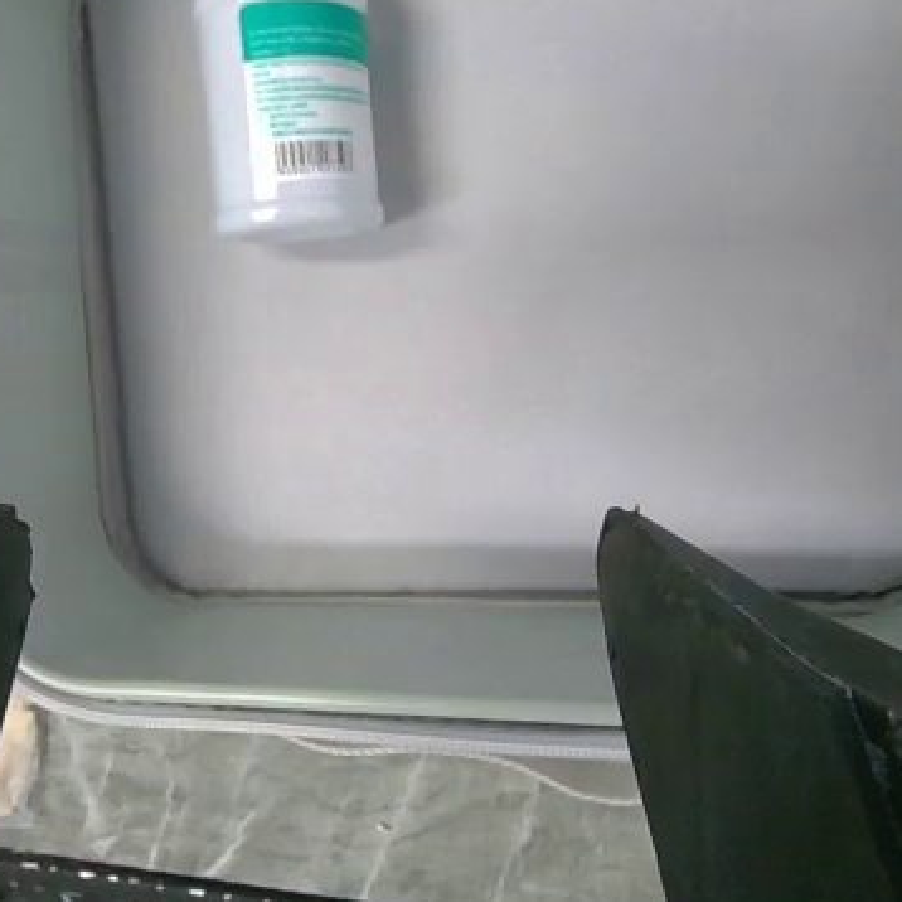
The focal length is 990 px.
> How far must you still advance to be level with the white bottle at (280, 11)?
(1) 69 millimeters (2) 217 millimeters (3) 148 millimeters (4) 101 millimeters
3
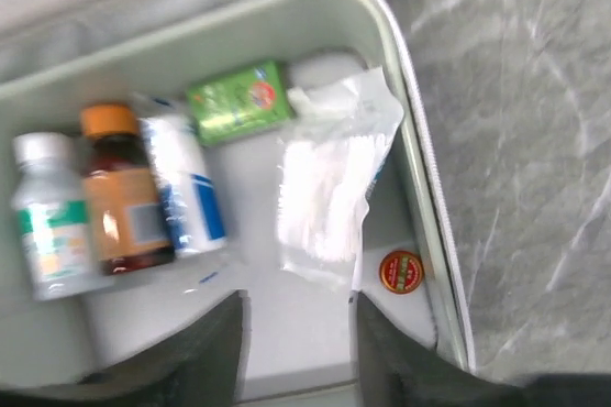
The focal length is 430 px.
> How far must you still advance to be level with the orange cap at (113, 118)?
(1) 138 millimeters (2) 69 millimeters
1
